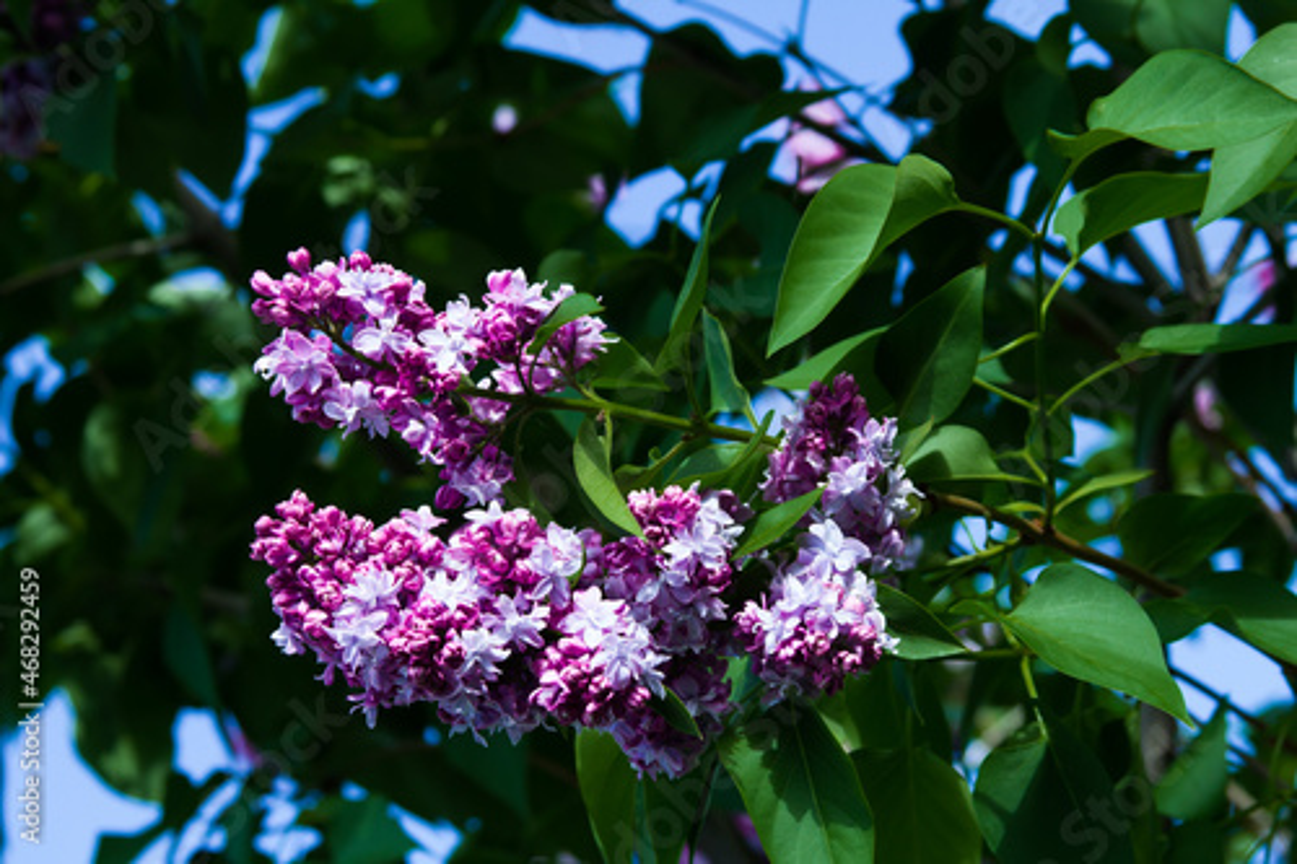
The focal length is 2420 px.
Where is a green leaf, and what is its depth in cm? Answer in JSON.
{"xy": [852, 237], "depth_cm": 73.1}
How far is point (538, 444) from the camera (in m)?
0.793
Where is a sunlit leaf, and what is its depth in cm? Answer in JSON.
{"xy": [1095, 636], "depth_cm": 69.8}
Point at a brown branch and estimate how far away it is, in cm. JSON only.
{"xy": [1059, 543], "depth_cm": 77.2}
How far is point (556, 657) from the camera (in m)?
0.683
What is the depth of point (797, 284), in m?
0.723
